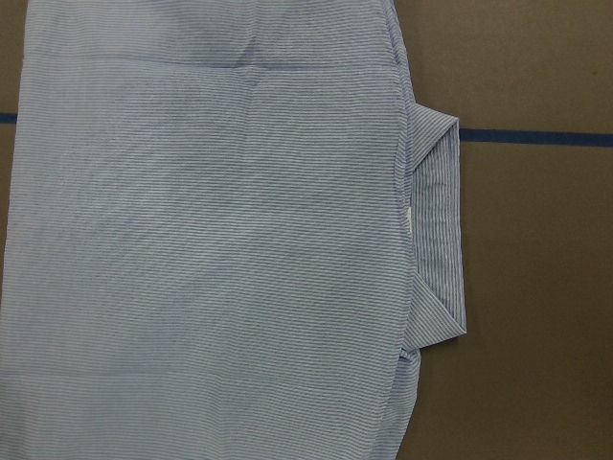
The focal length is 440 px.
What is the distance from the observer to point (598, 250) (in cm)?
33.0

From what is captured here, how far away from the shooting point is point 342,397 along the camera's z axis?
337mm

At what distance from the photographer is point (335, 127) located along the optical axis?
362 mm

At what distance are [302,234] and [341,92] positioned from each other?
120 millimetres

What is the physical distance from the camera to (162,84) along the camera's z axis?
1.259 ft

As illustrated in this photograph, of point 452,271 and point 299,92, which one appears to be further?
point 299,92

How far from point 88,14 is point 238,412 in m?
0.37

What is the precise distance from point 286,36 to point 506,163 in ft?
0.67

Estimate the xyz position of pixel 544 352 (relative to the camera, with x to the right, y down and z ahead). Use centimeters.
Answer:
(17.7, 9.2, 33.0)

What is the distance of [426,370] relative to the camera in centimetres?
34.3

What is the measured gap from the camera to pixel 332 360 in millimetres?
341

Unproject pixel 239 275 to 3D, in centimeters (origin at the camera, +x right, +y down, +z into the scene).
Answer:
(-5.5, 3.8, 35.8)

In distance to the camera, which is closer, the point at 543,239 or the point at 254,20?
the point at 543,239

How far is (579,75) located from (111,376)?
442mm

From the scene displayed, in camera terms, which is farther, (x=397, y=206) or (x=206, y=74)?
(x=206, y=74)

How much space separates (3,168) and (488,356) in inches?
17.68

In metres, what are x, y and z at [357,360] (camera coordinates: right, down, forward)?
(0.038, 0.102, 0.341)

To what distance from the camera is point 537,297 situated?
0.33 metres

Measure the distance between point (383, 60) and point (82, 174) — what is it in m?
0.28

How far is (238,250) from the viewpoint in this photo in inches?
14.29

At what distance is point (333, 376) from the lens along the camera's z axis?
34.0 cm
